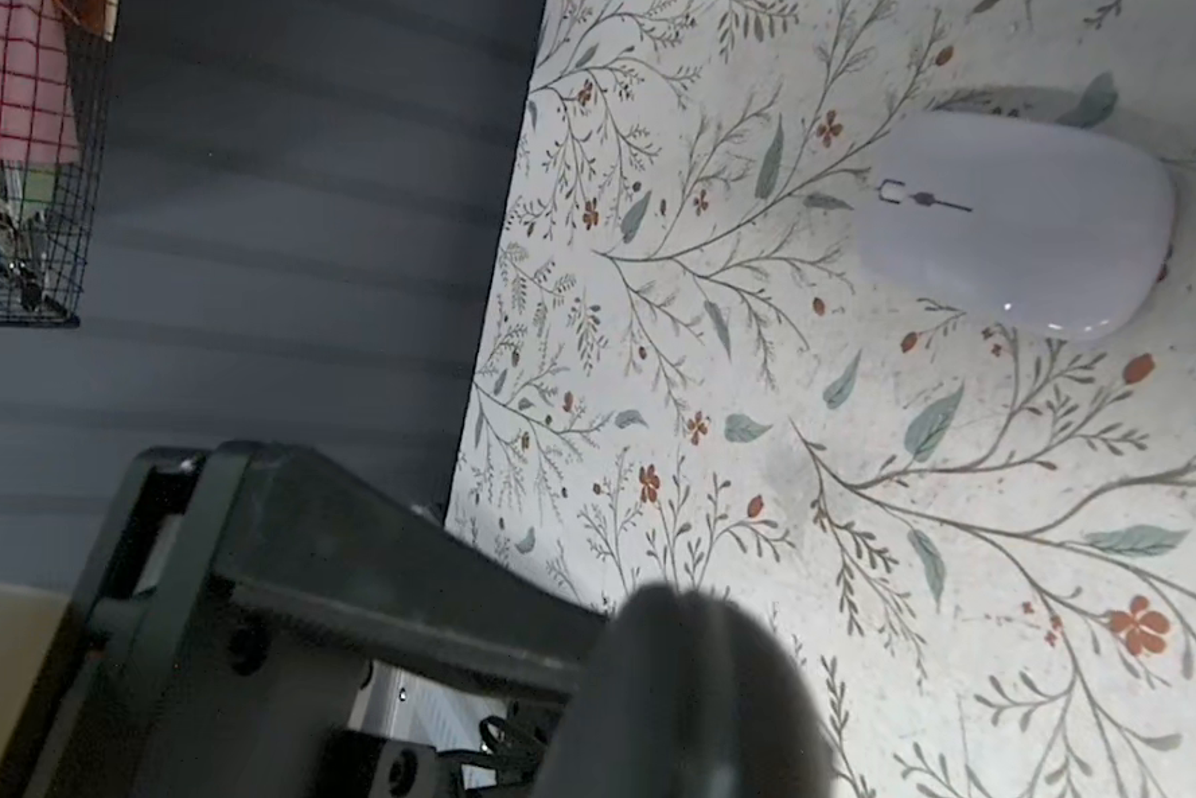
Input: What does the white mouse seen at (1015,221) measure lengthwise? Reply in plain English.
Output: That's around 0.098 m.
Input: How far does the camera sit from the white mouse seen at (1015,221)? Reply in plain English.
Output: Estimated at 0.268 m.
